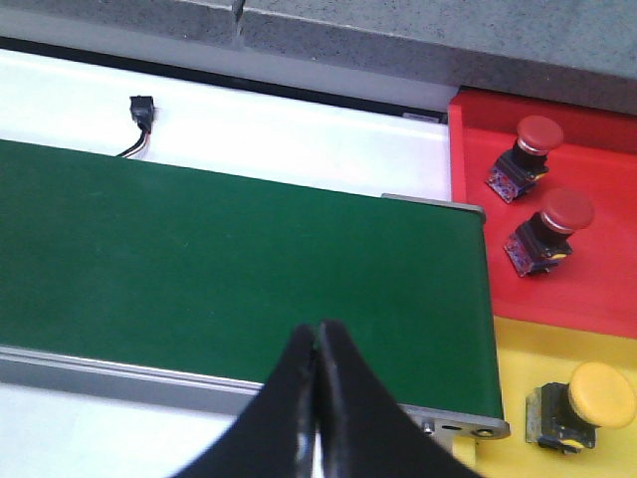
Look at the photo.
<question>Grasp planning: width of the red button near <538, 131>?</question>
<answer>0.036 m</answer>
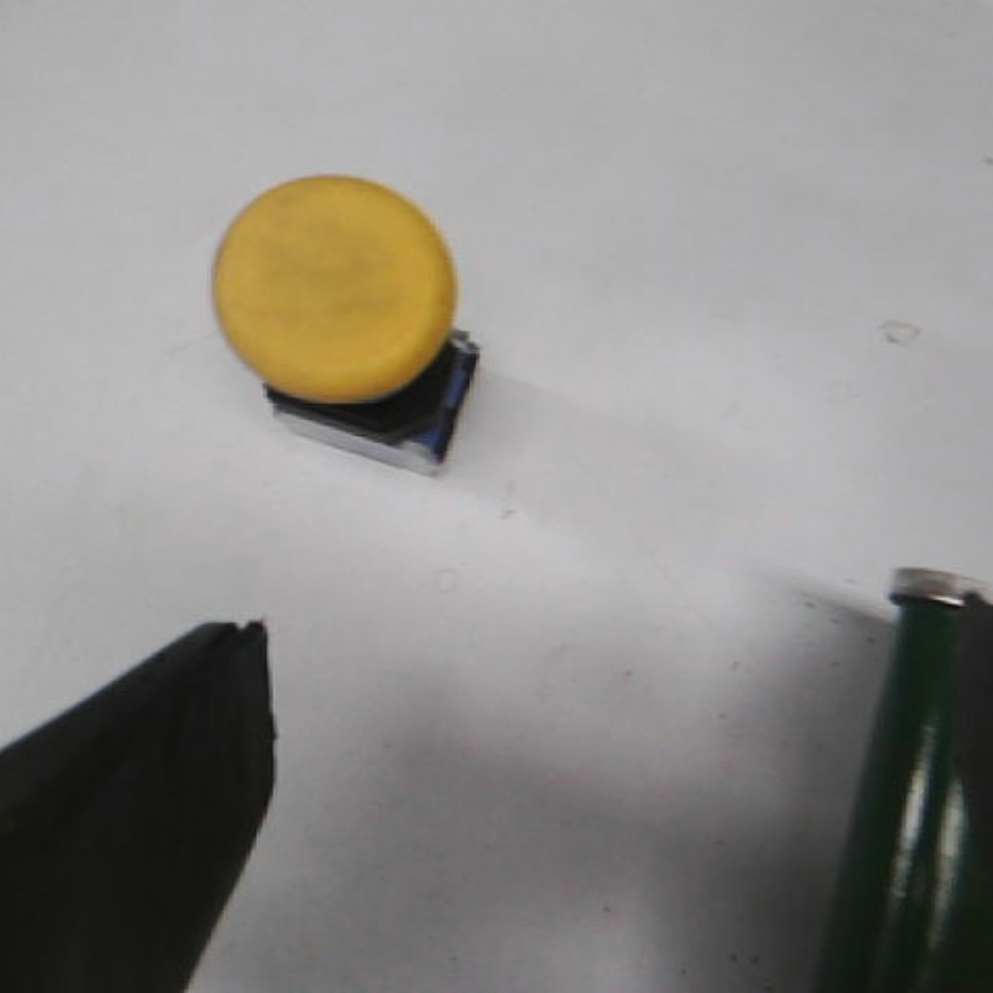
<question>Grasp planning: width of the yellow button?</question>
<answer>0.037 m</answer>
